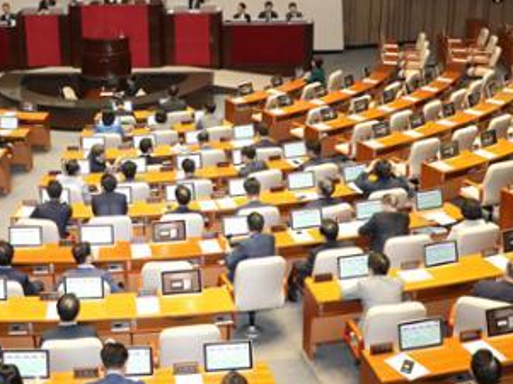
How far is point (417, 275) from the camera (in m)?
7.688
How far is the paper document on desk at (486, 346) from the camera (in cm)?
645.1
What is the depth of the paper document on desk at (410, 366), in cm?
626.2
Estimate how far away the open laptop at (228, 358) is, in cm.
627.7
